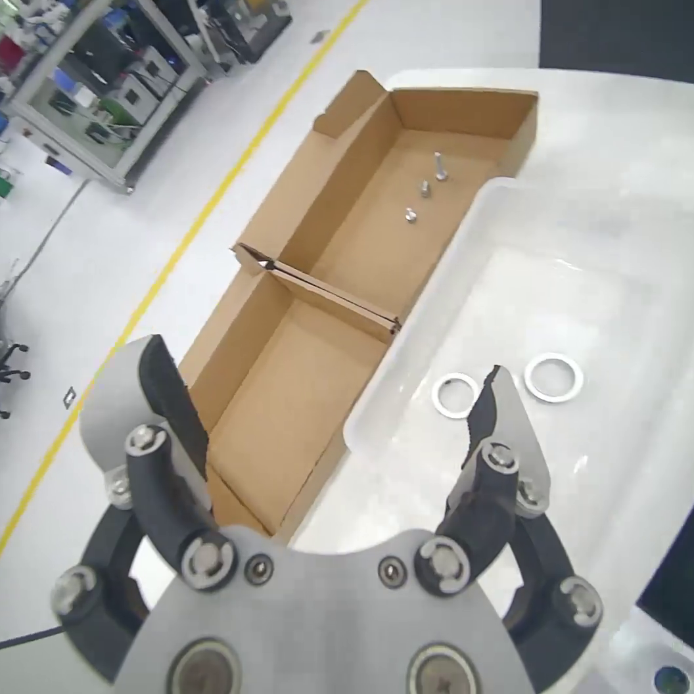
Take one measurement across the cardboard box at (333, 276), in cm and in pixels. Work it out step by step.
Real size ≈ 62.7 cm
Opposite edges: (214, 470), (449, 89)
Size in the image = √((449 − 214)² + (470 − 89)²) = 448 px
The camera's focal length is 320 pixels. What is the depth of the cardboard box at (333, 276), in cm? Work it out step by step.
Depth = focal length × real size ÷ size in the image = 320 × 62.7 ÷ 448 = 44.8 cm
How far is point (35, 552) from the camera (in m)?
1.746
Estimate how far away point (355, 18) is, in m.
1.950
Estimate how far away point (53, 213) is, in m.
3.195
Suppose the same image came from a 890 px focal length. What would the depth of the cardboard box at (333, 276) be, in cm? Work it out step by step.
Depth = focal length × real size ÷ size in the image = 890 × 62.7 ÷ 448 = 124.6 cm
